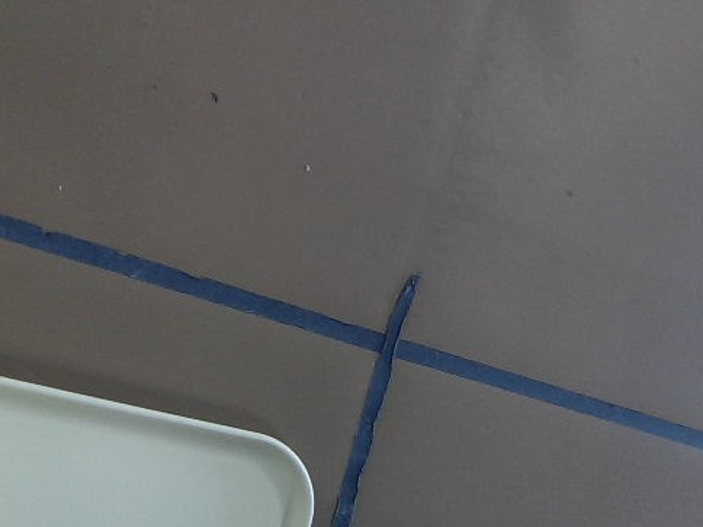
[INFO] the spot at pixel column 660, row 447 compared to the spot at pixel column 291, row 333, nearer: The spot at pixel column 291, row 333
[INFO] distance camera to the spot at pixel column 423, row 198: 34.9 cm
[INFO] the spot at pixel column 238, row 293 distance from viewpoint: 31.9 cm
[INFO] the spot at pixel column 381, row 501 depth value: 33.1 cm
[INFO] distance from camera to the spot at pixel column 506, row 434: 35.3 cm
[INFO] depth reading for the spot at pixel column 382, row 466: 33.2 cm
